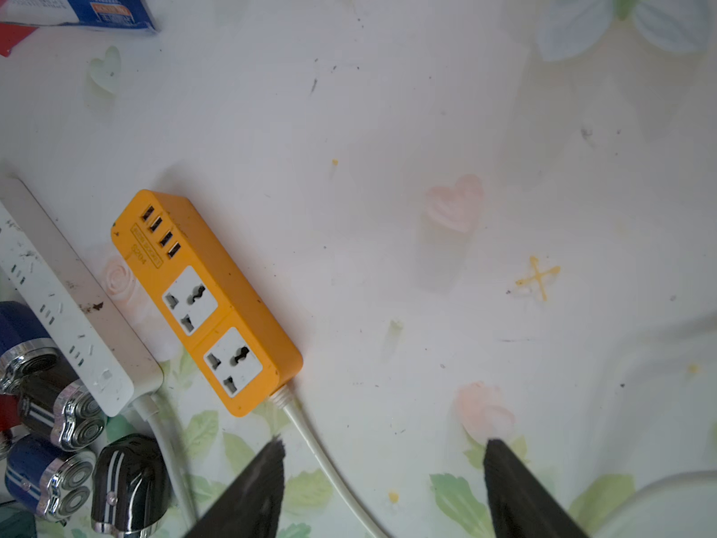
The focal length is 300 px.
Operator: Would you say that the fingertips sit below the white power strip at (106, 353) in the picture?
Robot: yes
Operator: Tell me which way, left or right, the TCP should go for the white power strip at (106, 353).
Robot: left
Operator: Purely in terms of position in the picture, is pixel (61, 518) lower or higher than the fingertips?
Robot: lower
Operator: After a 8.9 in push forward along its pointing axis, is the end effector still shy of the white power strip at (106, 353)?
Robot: no
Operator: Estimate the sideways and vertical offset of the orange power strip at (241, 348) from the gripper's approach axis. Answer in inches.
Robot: 3.9 in to the left / 1.7 in down
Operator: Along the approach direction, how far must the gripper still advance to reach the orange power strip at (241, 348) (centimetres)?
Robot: about 10.1 cm
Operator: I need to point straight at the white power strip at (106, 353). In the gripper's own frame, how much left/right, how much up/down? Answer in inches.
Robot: 8.6 in to the left / 2.5 in down
